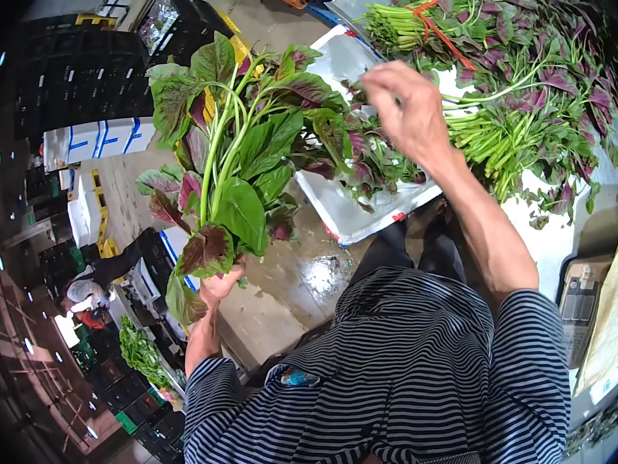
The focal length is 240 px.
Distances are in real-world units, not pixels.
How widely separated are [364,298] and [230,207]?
297 millimetres

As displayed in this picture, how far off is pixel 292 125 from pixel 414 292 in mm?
328

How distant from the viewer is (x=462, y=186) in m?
0.207

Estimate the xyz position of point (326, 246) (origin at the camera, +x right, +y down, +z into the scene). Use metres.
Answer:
(0.109, 0.086, 1.469)

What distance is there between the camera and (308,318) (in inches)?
68.18

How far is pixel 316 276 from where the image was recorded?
1555 mm

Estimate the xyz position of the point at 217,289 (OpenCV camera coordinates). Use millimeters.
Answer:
(-146, 91, 353)

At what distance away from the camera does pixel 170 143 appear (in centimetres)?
22.3

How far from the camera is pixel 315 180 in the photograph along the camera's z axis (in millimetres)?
797

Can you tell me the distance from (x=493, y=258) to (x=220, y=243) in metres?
0.313

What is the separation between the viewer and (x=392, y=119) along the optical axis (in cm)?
20.5

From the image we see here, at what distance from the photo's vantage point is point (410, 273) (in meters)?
0.414

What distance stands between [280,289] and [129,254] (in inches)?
60.81

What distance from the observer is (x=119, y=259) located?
7.242 ft

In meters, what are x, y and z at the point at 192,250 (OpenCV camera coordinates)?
(-0.117, 0.018, 0.221)

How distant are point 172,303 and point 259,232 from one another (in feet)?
0.544

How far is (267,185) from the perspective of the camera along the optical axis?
27.2 centimetres
